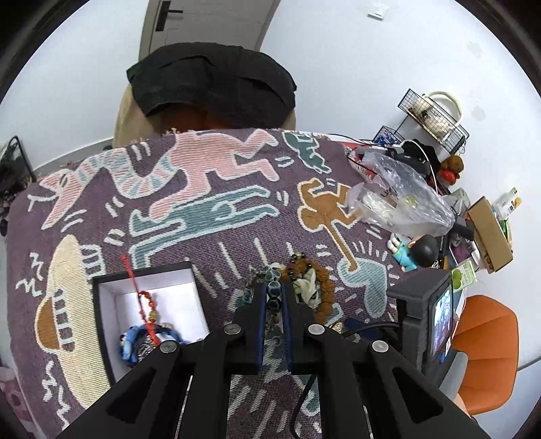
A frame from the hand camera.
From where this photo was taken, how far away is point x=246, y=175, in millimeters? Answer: 348
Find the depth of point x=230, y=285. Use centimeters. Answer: 23.9
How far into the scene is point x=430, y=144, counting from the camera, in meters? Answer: 0.585
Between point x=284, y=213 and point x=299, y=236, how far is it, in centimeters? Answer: 4.3
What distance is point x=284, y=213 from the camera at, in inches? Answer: 12.7
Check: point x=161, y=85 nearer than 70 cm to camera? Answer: yes
